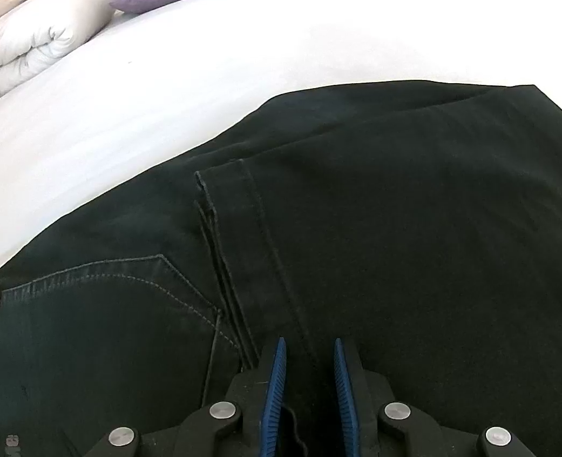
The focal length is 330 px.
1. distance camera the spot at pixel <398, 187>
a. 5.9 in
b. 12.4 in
a
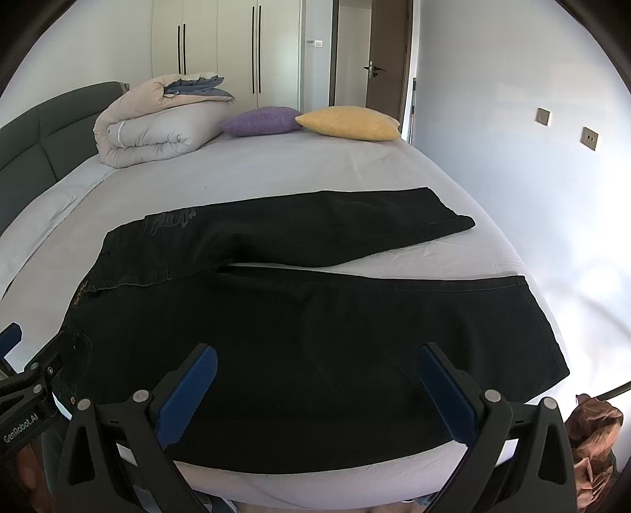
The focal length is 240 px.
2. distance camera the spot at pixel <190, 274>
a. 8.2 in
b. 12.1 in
b
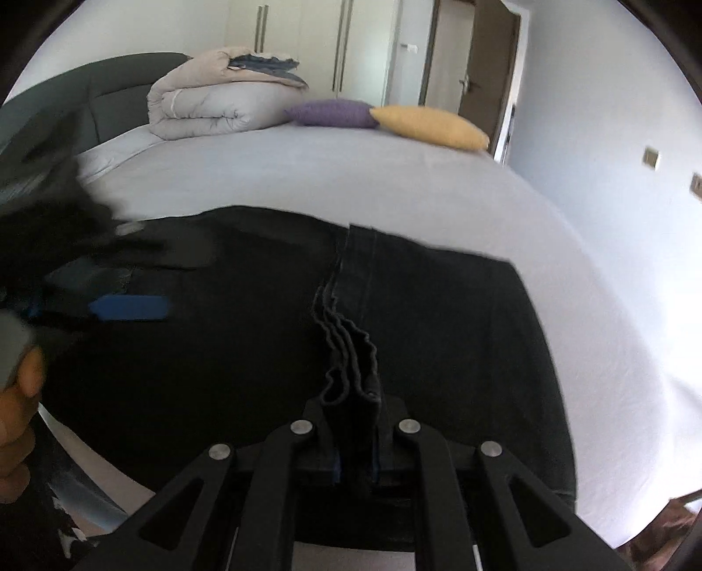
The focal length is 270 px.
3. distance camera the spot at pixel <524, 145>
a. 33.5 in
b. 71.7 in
b
